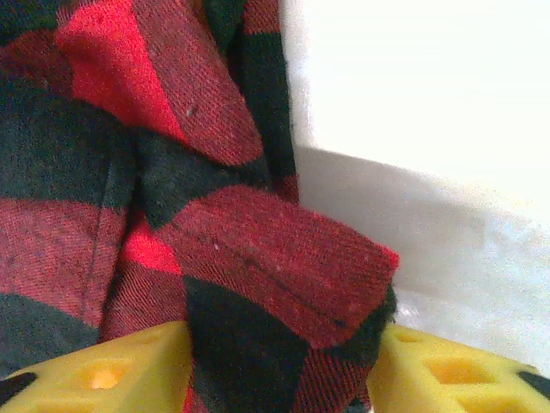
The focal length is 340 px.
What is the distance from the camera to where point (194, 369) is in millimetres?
89

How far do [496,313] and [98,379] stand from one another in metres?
0.105

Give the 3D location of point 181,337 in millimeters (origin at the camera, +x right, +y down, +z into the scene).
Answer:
(-23, 32, 84)

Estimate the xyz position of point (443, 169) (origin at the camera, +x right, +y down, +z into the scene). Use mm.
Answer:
(45, -11, 90)

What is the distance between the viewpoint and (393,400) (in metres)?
0.072

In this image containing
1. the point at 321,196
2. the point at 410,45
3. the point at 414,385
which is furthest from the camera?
the point at 321,196

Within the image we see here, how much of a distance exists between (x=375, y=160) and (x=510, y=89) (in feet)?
0.114

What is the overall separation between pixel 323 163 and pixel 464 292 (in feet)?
0.184

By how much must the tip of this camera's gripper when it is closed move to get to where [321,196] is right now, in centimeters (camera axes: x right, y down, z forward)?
(1.4, -4.0, 1.3)

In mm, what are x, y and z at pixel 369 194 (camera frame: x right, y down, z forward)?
(28, -5, 100)

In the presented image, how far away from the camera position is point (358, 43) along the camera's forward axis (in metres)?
0.088

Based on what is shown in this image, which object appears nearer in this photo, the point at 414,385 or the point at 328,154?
the point at 414,385

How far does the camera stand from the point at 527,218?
0.282ft

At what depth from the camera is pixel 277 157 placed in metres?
0.099

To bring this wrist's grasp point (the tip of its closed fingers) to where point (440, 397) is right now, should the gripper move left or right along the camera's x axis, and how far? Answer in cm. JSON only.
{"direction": "right", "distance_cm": 2.7}

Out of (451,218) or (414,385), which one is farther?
(451,218)

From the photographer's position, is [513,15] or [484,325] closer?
[513,15]

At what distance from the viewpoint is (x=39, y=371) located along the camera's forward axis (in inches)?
2.55

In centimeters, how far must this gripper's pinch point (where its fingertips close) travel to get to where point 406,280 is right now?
4.3

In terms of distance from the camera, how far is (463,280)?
9.7 cm

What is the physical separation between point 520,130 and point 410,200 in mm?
30

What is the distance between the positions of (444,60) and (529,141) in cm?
2.8

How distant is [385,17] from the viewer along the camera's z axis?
0.083 metres

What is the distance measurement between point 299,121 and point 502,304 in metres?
0.078

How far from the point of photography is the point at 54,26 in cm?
9.3

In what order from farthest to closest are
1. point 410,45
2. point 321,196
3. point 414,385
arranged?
point 321,196 → point 410,45 → point 414,385
